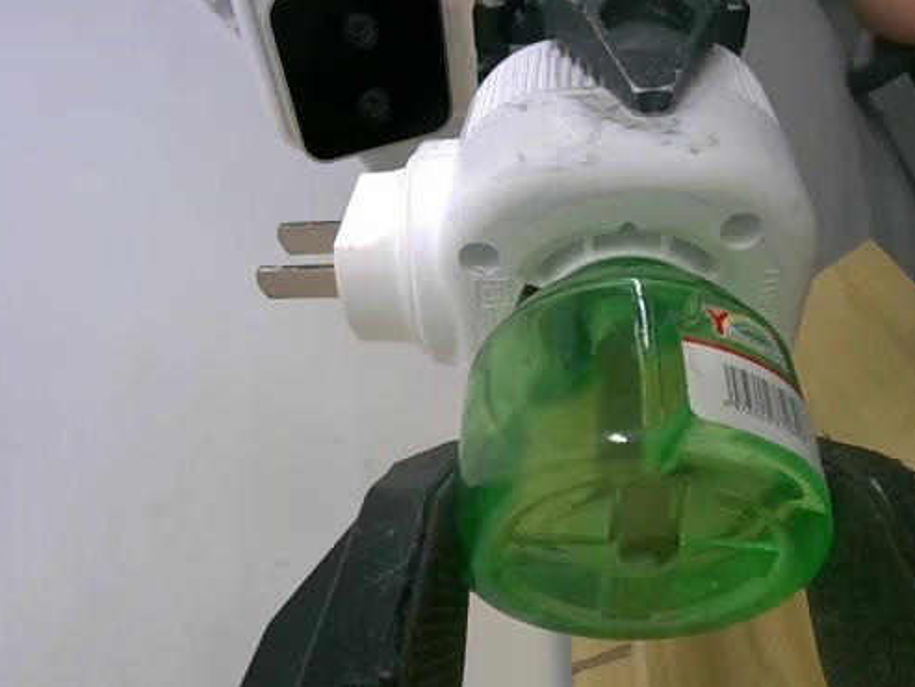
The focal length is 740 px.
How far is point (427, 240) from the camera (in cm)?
10.7
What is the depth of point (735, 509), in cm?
7.7
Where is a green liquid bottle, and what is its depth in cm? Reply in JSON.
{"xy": [685, 390], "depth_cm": 7.9}
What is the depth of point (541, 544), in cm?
7.8
